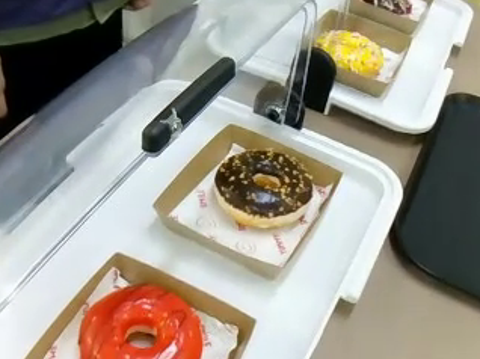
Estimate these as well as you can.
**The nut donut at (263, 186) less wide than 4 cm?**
no

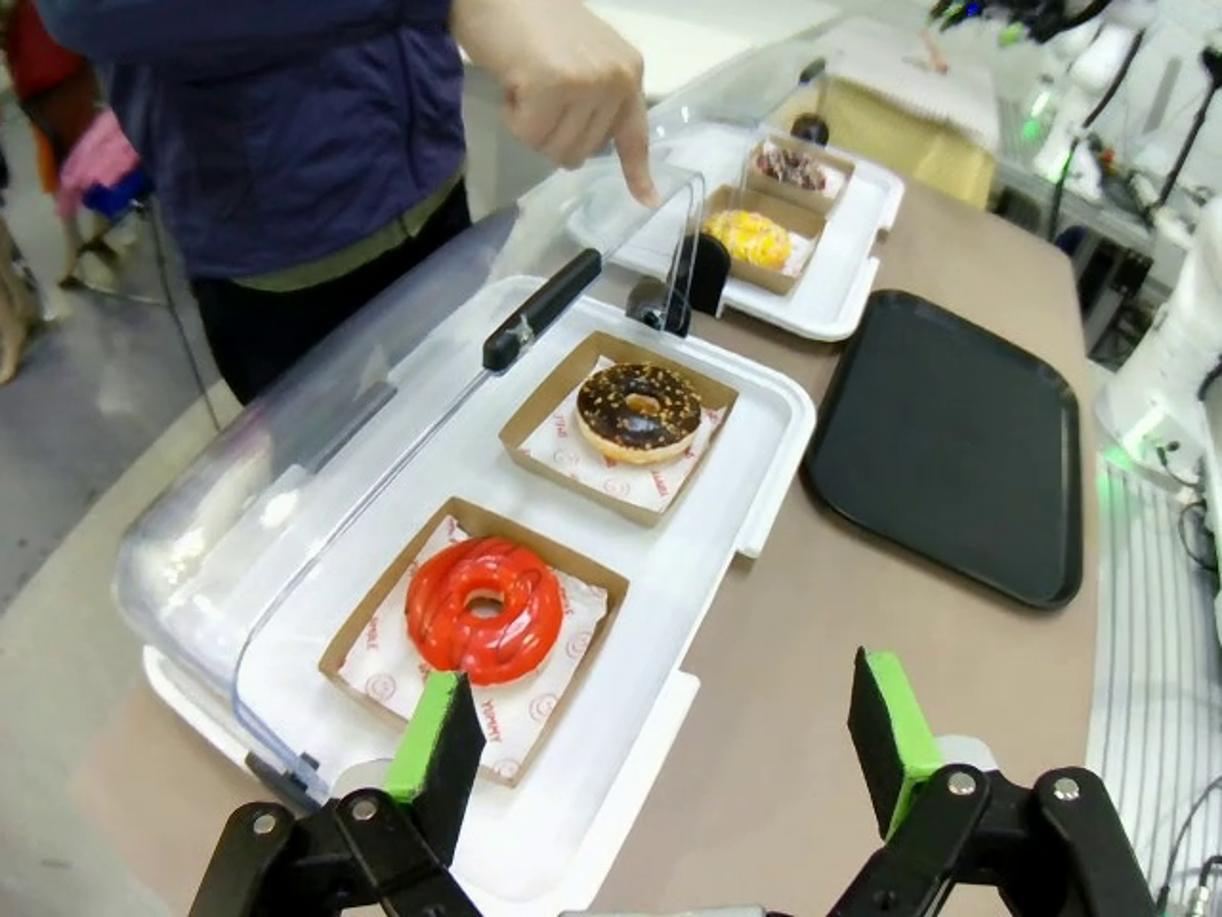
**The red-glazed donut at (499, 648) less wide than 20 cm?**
yes

